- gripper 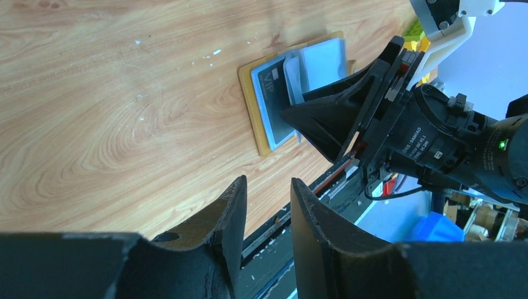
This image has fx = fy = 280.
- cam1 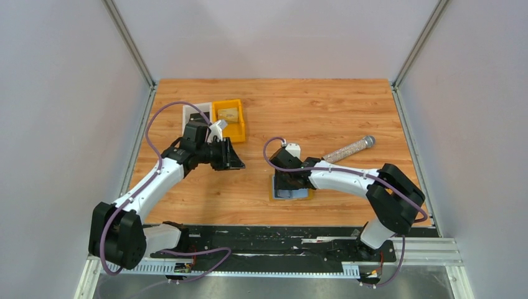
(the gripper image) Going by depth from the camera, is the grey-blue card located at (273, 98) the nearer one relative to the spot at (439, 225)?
Yes.
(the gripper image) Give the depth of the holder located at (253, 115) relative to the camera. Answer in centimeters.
About 29.8 centimetres.
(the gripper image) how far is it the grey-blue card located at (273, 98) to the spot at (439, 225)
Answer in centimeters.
About 74.2 centimetres.
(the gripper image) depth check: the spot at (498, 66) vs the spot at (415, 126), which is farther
The spot at (498, 66).
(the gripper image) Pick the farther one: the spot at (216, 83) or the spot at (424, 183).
The spot at (424, 183).
